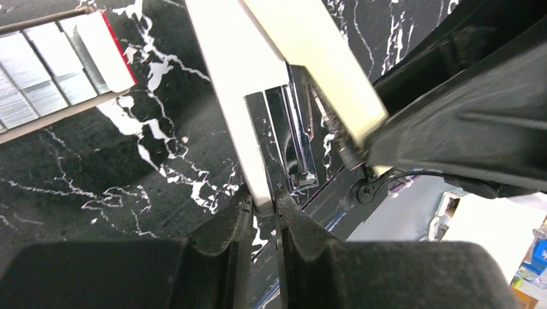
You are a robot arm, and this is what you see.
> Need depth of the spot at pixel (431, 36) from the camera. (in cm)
approx. 13.5 cm
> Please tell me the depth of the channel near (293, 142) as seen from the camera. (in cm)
approx. 11.9 cm
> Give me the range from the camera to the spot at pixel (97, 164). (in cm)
approx. 15.5 cm
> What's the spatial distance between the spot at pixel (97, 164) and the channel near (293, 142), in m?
approx. 0.113 m
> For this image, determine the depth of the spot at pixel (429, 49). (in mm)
approx. 129 mm
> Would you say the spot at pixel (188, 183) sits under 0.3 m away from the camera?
yes
